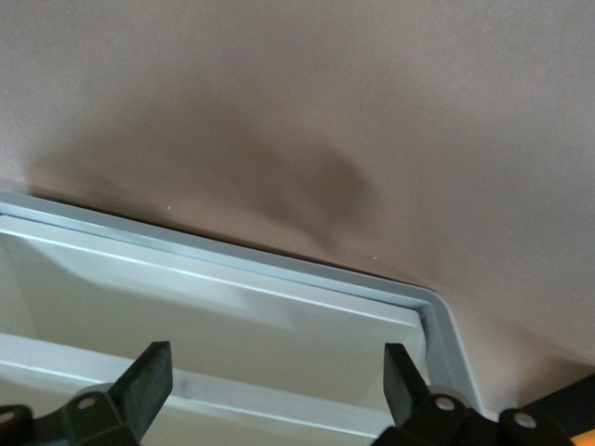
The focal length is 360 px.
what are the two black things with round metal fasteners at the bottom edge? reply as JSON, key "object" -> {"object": "gripper fingers"}
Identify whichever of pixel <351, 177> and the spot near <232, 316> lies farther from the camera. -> The spot near <232, 316>
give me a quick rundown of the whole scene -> A white, hollow fixture or container with a grey border sits against a plain brownish-grey surface with soft shadows on it. Two black gripper fingers reach in from the bottom, and a bit of orange shows in the lower right corner.
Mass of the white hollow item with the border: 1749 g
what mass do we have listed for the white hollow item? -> 1749 g
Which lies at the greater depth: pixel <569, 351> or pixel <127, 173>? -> Pixel <569, 351>
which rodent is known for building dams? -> The beaver
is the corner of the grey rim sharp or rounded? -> Rounded
